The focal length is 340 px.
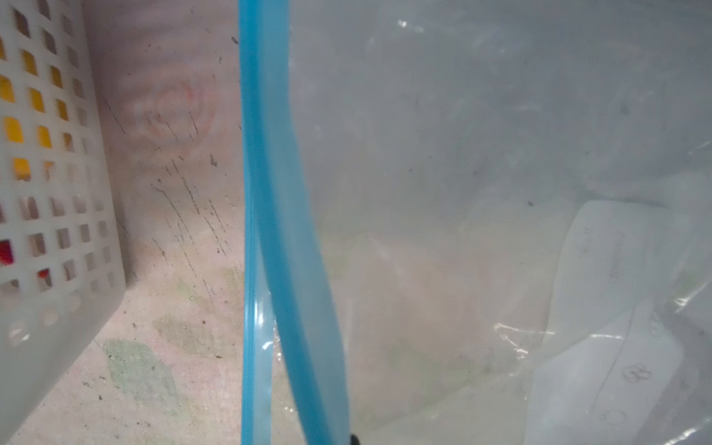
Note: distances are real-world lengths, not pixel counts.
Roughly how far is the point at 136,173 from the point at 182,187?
0.023m

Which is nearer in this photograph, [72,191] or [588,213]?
[72,191]

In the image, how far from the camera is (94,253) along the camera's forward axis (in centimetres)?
14.1

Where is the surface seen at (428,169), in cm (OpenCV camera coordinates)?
(3.2, -2.1, 15.6)

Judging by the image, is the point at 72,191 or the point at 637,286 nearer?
the point at 72,191

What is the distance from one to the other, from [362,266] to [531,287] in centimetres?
7.8

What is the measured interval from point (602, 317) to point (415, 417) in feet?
0.320

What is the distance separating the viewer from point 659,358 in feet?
0.528

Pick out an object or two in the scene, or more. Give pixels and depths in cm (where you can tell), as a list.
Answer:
- blue zipper [272,153]
- white label [616,309]: 15.9 cm

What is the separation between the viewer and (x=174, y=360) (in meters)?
0.168

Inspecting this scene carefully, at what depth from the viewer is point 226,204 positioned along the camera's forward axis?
0.160m

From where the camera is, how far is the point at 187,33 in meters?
0.152

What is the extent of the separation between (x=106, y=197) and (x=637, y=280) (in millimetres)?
246

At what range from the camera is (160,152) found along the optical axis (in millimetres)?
158

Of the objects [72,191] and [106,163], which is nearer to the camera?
[72,191]

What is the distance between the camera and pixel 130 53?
0.154 m

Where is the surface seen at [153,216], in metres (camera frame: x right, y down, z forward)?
(-0.100, -0.002, 0.161)

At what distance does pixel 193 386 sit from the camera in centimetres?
17.0
